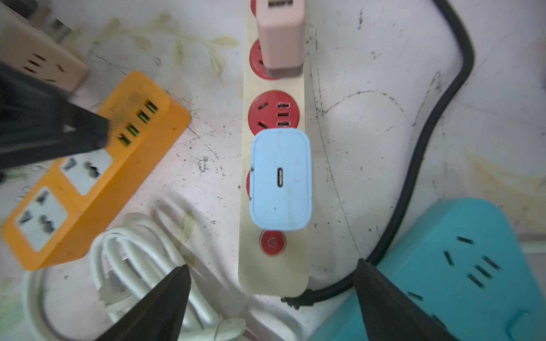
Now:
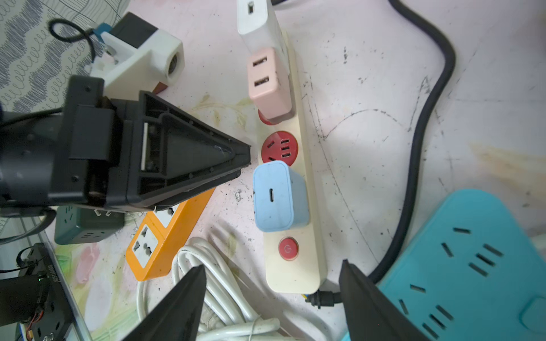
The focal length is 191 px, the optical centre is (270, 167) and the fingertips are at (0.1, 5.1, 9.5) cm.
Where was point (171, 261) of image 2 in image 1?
[90, 242]
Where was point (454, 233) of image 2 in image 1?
[457, 242]
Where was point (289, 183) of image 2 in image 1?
[309, 165]
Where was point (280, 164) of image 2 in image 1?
[299, 135]
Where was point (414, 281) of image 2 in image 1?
[412, 288]
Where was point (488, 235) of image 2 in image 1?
[489, 247]
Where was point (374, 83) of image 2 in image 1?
[387, 63]
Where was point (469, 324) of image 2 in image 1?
[460, 334]
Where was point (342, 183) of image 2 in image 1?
[336, 170]
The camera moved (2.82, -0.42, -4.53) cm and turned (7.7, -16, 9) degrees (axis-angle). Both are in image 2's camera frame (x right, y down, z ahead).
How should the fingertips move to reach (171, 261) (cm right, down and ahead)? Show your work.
Match in image 1: (90, 242)
Lens distortion: small, but non-square pixels can throw off triangulation
Estimated depth ≈ 23.2 cm
Right of the camera ≈ -12.0 cm
Down from the camera ≈ 10.7 cm
From the fingertips = (right, down, depth) − fingertips = (-12.0, 10.7, 23.2) − (0.1, 5.1, 9.5) = (-12.1, 5.6, 13.7) cm
Is that point where the fingertips would close? no
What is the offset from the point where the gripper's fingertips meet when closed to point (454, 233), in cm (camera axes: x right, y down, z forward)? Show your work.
Match in image 1: (457, 242)
Lens distortion: small
Corrected for the turn = (457, 242) rotated by (-7.7, 16, -9) degrees = (651, 265)
Disparity in x = 651 − 454 = 197 px
Pixels from centre = 651 − 270 = 381 px
Depth = (focal length × move right − pixels from centre × move ahead) ÷ disparity = (191 × 2.82 − 381 × (-4.53)) ÷ 197 = (538.62 − (-1725.93)) ÷ 197 = 2264.55 ÷ 197 = 11.5 cm
Right of the camera ≈ 11.1 cm
Down from the camera ≈ 3.8 cm
From the fingertips = (right, down, depth) − fingertips = (11.1, 3.8, 11.5) − (0.1, 5.1, 9.5) = (11.0, -1.3, 2.0) cm
Is that point where the fingertips would close? no
